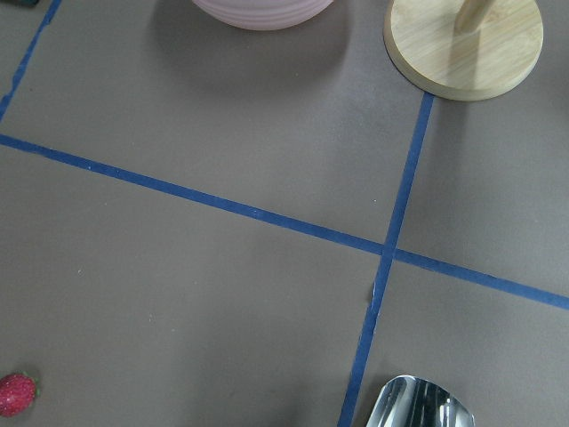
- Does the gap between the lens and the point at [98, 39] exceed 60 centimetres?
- No.
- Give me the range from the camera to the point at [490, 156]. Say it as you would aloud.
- Thirty-seven centimetres.
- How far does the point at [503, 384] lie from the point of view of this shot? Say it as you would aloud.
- Thirty-three centimetres.
